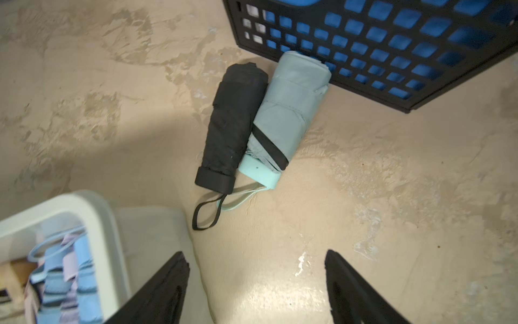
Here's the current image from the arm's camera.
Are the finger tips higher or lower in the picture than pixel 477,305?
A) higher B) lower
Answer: A) higher
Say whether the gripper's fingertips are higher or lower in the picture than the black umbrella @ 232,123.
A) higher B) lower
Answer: B) lower
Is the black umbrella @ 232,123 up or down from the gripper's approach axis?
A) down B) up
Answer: B) up
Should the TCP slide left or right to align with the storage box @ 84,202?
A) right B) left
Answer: B) left
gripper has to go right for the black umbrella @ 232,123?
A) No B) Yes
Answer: A) No
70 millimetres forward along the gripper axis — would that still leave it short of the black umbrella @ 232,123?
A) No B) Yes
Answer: B) Yes
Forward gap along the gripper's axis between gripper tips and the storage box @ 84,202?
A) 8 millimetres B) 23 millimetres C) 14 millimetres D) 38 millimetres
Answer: D) 38 millimetres
